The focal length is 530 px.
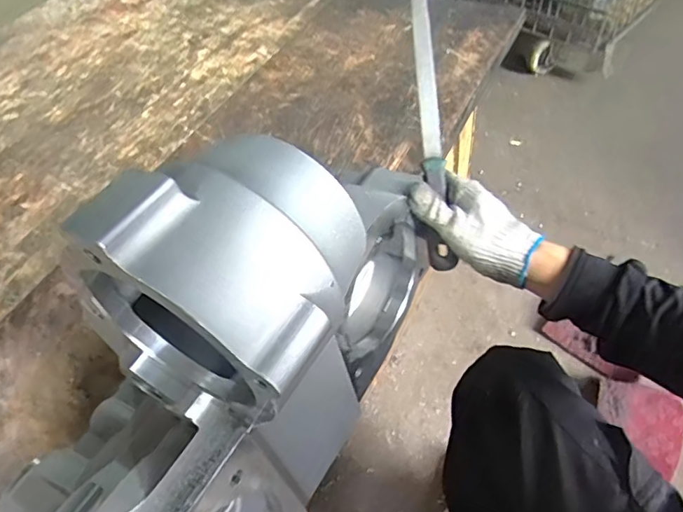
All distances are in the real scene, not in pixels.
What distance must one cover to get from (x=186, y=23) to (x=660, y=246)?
1.106 metres

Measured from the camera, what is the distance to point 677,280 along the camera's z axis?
1121 mm

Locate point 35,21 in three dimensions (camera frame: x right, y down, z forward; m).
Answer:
(-0.609, -0.468, 1.115)

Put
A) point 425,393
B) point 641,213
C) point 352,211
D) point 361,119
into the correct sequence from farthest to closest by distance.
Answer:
point 641,213 → point 425,393 → point 361,119 → point 352,211

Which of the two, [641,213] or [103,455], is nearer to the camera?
[103,455]

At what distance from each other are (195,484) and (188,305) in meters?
0.140

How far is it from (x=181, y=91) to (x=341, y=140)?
30.6cm

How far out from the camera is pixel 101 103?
2.950ft

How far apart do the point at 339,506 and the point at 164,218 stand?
2.729 feet

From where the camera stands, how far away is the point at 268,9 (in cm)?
108.3

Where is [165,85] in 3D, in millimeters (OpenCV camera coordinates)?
(-293, -286, 921)

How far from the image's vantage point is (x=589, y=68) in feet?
5.074

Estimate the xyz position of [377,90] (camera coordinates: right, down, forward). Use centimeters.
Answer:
(5.9, -26.2, 85.0)

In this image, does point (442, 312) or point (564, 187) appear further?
point (564, 187)

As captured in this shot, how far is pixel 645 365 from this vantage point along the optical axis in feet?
1.431

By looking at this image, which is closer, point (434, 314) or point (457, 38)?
point (457, 38)

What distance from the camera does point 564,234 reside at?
128.8 centimetres

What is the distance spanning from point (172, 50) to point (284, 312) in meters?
0.897

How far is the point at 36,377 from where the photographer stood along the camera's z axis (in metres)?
0.591

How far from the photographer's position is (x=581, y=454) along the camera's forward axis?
0.507 meters

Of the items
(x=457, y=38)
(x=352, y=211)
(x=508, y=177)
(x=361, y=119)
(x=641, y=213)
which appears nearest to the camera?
(x=352, y=211)

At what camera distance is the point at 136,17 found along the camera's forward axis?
3.580ft

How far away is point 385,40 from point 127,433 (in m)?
0.800
